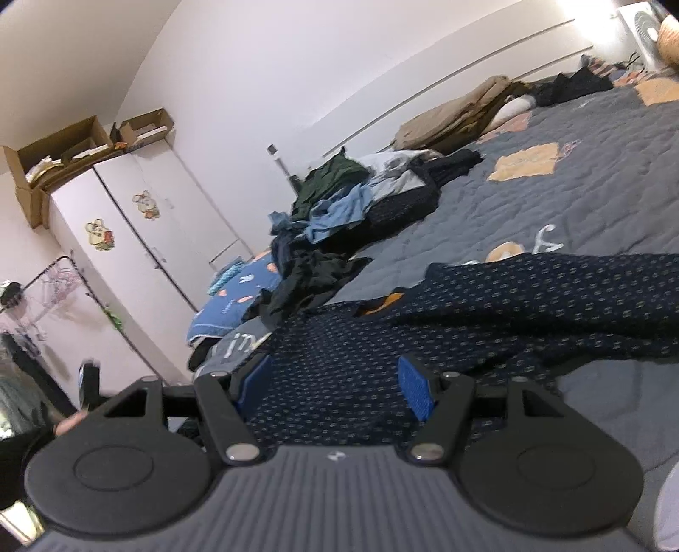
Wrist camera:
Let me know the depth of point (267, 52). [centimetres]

The depth is 156.3 cm.

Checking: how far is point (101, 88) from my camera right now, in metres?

Approximately 1.667 m.

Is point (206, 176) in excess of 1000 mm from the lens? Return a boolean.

True

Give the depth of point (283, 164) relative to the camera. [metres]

Looks like 2.045 m.

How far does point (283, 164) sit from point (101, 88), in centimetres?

I get 177.9 cm.

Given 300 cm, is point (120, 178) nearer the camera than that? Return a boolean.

True

